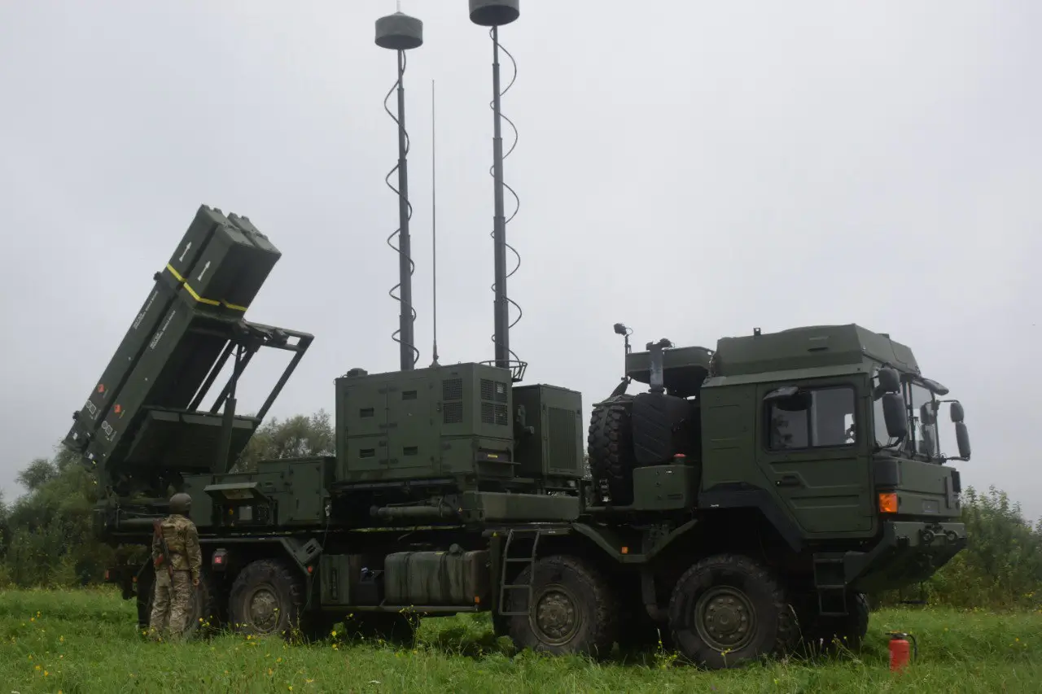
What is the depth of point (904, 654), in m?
9.312
